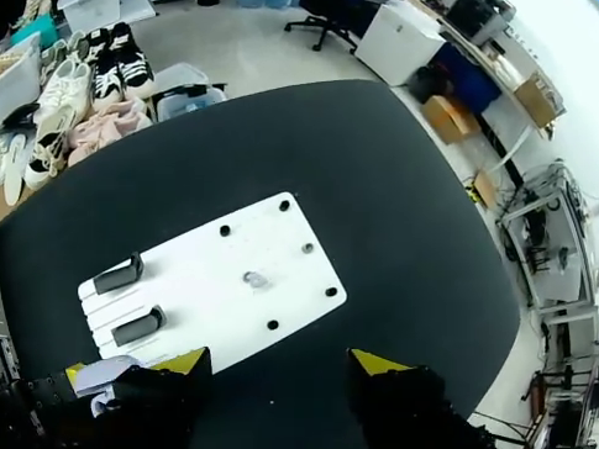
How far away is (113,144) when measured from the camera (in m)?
0.306

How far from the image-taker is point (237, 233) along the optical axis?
30.1 centimetres

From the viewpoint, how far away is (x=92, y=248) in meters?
0.249

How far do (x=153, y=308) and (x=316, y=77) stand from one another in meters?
1.883

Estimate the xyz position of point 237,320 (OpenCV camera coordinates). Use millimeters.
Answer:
(-67, 104, 265)

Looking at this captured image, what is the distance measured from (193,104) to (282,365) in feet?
3.749

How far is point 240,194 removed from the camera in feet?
1.082

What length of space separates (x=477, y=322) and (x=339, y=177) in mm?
367

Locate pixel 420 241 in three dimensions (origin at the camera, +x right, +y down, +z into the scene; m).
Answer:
(0.196, 0.023, 0.390)

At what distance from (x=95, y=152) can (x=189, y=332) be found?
303mm

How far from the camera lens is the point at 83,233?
0.251 meters

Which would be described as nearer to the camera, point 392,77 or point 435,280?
point 435,280

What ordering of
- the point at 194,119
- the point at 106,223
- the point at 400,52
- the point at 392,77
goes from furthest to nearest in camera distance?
the point at 392,77
the point at 400,52
the point at 194,119
the point at 106,223

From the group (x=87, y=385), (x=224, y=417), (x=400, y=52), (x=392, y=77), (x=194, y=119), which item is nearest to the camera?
(x=87, y=385)

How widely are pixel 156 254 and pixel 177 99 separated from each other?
104.9cm

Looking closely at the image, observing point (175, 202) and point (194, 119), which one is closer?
point (175, 202)

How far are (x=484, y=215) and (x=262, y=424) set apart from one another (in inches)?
84.76

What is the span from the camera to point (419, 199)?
0.423 meters

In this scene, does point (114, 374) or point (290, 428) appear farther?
point (290, 428)

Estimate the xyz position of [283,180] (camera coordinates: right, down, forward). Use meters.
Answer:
(-0.022, -0.061, 0.355)

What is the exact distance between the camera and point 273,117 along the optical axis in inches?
15.59

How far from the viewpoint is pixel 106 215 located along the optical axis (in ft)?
0.884

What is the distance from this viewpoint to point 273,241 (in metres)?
0.310
